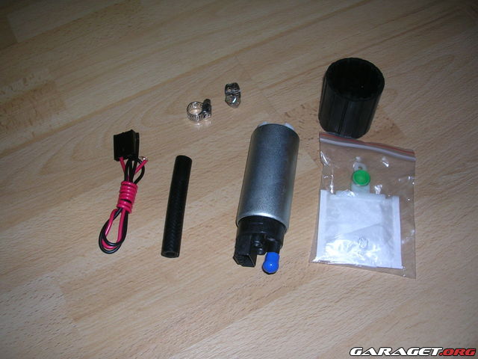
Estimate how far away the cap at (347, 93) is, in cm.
44.0
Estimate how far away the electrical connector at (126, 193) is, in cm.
41.7
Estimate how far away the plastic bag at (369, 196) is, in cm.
40.8
